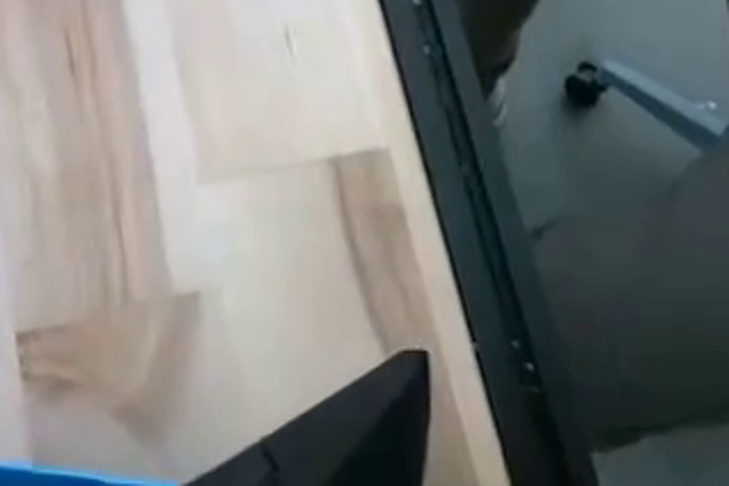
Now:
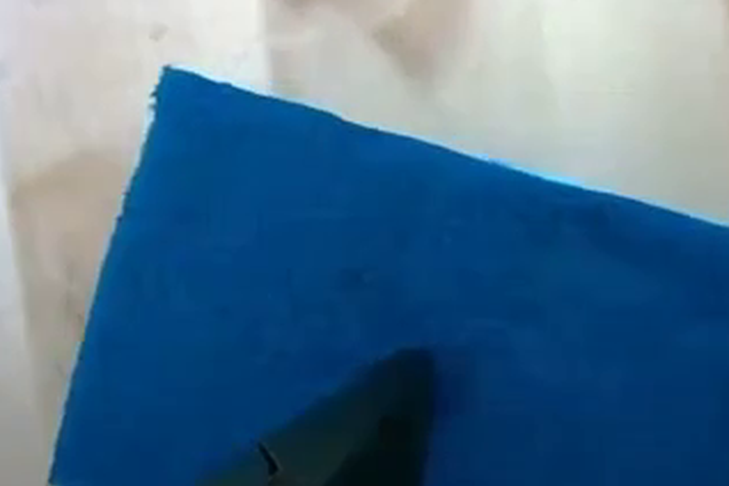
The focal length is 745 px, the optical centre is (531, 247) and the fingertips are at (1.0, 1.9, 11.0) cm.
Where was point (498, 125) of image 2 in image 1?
[212, 461]
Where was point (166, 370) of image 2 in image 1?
out of view
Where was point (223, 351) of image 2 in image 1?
out of view
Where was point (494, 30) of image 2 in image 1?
[205, 394]
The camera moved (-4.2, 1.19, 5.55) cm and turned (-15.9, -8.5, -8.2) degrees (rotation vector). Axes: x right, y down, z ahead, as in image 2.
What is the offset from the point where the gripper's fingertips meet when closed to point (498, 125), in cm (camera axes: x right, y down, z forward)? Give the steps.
In image 1: (212, 461)
Lens distortion: small
With the camera's turn undone = (212, 461) rotated by (15.9, 8.5, 8.2) degrees = (333, 208)
Shift in x = 333 - 498 = -165 px
Pixels from centre = 333 - 531 = -198 px
Depth = (focal length · move right - pixels from centre · move ahead) / shift = (745 · (-4.2) - (-198) · 5.55) / (-165) = (-3129 - (-1098.9)) / (-165) = -2030.1 / (-165) = 12.3 cm
Right of the camera = (x - centre x) · depth / focal length = (498 - 531) · 12.3 / 745 = -0.5 cm
Down from the camera = (y - centre y) · depth / focal length = (125 - 247) · 12.3 / 745 = -2.0 cm
Offset = (right, down, depth) - fingertips = (-0.5, -2.0, 12.3) - (1.0, 1.9, 11.0) = (-1.5, -3.9, 1.3) cm
If I closed now, would that point be between the fingertips? no
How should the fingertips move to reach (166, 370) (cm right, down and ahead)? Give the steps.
In image 1: out of view, so can't triangulate
Estimated depth ≈ 10.4 cm
Right of the camera = (x - centre x) · depth / focal length = (166 - 531) · 10.4 / 745 = -5.1 cm
Down from the camera = (y - centre y) · depth / focal length = (370 - 247) · 10.4 / 745 = 1.7 cm
Offset = (right, down, depth) - fingertips = (-5.1, 1.7, 10.4) - (1.0, 1.9, 11.0) = (-6.1, -0.2, -0.6) cm
If I closed now, would that point be between the fingertips? no
